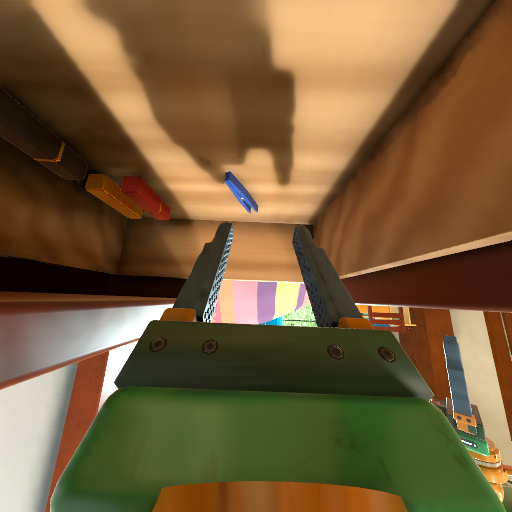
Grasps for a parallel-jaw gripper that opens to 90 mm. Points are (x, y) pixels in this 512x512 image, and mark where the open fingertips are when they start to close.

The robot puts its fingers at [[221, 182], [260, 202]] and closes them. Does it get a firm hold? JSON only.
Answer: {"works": false, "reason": "slips"}

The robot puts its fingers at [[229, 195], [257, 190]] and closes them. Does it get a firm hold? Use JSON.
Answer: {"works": true}

